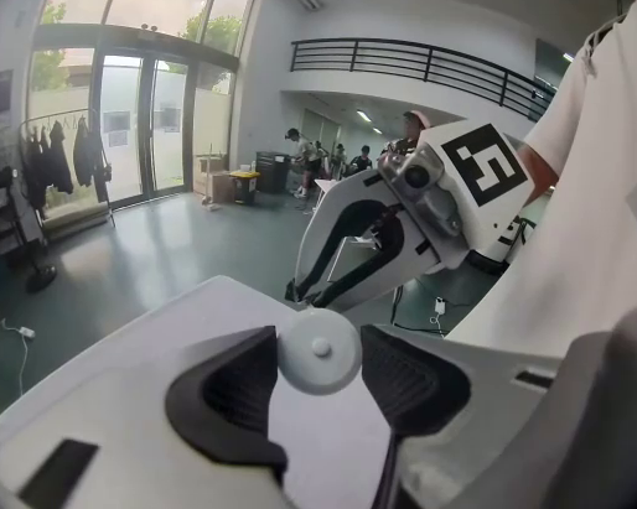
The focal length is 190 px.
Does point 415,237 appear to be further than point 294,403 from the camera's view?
No

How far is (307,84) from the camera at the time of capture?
11.288ft

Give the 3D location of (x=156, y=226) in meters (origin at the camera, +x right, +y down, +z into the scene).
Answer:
(-2.214, -0.348, 2.064)

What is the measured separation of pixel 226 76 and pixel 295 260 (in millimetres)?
4060

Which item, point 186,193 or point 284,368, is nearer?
point 284,368

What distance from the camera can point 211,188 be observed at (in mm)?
2833

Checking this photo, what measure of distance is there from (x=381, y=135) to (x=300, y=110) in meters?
2.619

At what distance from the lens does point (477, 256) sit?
267.6 centimetres

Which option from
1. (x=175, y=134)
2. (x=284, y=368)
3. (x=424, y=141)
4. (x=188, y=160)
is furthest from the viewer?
(x=188, y=160)

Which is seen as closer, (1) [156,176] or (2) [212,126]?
(1) [156,176]

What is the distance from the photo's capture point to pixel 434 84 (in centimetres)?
244.0

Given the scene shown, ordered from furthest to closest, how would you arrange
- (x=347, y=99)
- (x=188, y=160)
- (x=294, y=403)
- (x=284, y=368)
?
(x=347, y=99) > (x=188, y=160) > (x=294, y=403) > (x=284, y=368)

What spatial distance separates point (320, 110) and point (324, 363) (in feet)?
23.766

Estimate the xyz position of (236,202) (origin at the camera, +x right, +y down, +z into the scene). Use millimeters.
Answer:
(-1533, -950, 3206)

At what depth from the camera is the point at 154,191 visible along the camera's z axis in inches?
102.90

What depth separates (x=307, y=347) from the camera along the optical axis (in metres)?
0.091

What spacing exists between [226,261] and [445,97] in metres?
4.660

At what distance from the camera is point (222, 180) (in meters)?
2.883

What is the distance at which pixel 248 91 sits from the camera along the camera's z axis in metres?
3.010

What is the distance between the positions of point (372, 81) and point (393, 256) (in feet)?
15.434

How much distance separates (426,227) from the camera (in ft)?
0.421

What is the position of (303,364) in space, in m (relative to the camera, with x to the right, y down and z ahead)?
(-0.008, 0.055, 0.086)

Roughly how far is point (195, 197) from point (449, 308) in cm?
431.9
